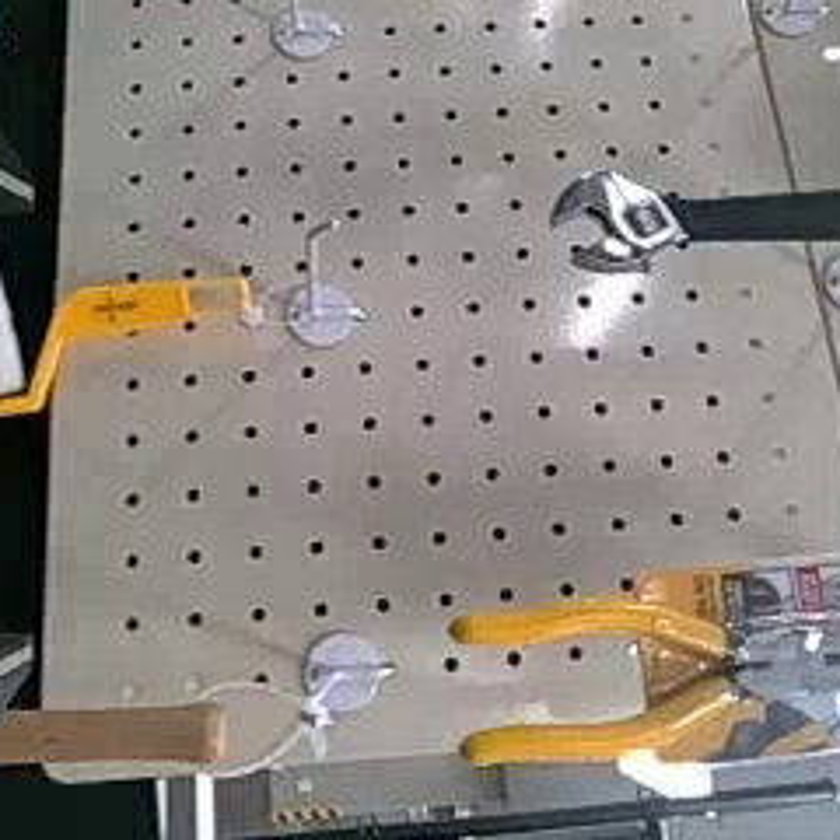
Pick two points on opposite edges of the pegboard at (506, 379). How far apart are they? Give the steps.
Actual size ≈ 39.1 cm
Opposite edges: (61, 379), (834, 379)
Size in the image = 834 − 61 = 773 px
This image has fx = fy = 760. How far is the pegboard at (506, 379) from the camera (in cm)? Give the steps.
Depth = focal length × actual size ÷ size in the image = 760 × 39.1 ÷ 773 = 38.4 cm
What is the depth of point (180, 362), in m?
0.379
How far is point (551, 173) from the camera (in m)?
0.411
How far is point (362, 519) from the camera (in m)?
0.361
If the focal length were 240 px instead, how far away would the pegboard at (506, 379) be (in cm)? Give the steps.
Depth = focal length × actual size ÷ size in the image = 240 × 39.1 ÷ 773 = 12.1 cm
